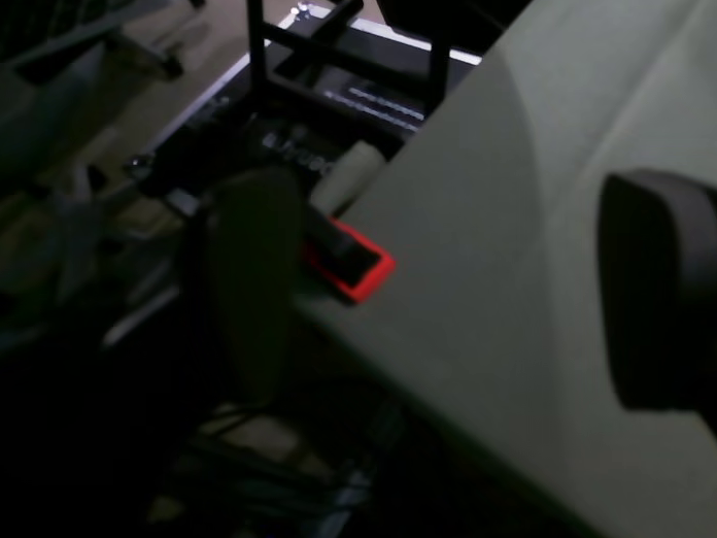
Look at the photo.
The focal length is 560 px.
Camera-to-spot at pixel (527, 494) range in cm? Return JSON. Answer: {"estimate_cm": 21.8}
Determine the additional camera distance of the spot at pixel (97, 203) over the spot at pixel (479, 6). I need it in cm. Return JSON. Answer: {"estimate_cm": 101.7}
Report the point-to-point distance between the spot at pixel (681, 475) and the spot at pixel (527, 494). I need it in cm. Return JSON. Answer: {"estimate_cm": 5.9}
